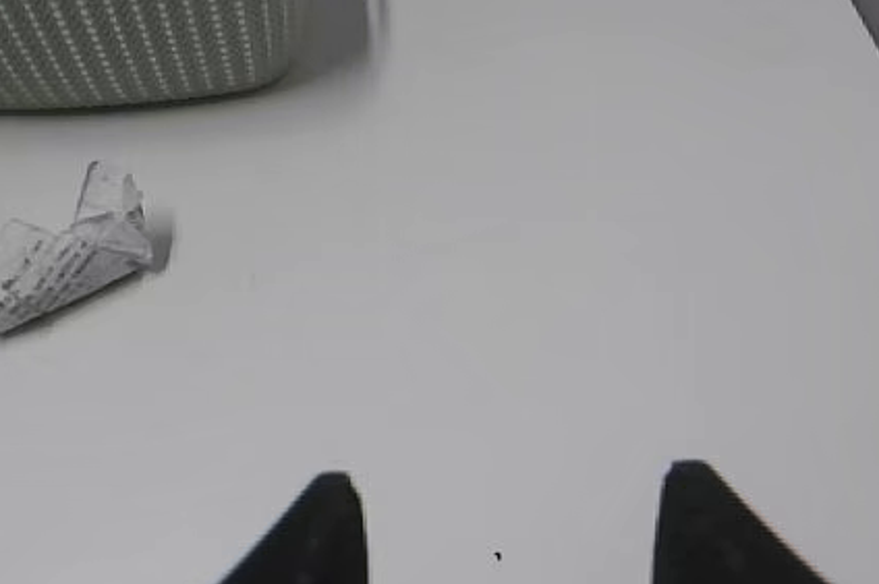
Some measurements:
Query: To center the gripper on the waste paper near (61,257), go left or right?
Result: Left.
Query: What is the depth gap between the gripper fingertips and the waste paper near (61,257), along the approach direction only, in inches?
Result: About 11.6 inches.
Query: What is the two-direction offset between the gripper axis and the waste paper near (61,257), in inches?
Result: 7.0 inches to the left, then 2.7 inches down.
